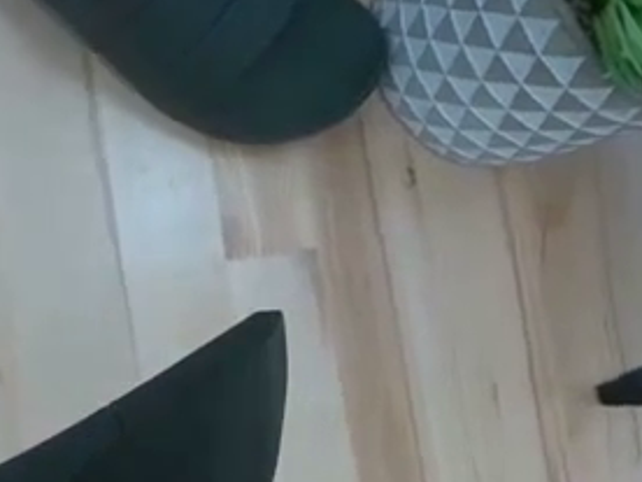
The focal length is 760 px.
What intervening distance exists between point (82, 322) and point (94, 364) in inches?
0.67

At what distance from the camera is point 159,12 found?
27.8cm

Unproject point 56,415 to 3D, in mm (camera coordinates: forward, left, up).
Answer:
(298, 99, -65)

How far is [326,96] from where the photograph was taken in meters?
0.33

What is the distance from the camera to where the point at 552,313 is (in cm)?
41.2

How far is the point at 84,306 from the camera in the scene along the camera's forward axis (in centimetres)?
30.6

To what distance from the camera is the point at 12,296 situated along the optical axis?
0.969ft

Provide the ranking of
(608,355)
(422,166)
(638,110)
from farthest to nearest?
1. (608,355)
2. (422,166)
3. (638,110)

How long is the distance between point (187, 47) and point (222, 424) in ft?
0.76

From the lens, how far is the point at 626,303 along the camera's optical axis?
0.44 meters

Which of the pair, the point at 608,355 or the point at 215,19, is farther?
the point at 608,355

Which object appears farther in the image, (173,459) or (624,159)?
(624,159)

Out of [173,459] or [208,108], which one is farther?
[208,108]

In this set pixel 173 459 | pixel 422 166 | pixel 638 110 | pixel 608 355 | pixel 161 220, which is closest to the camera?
pixel 173 459

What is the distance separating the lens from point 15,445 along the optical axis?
29.1 centimetres

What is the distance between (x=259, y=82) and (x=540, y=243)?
0.19 metres

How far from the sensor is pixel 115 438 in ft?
0.23

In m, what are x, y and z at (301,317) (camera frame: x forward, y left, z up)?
(0.346, 0.008, -0.034)

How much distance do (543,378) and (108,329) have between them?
0.23 metres

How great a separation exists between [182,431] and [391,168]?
1.025 ft

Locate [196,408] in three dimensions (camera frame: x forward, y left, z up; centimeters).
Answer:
(7.6, 1.2, -1.6)

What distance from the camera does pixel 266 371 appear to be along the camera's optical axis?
94 mm

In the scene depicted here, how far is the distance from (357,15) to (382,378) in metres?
0.17
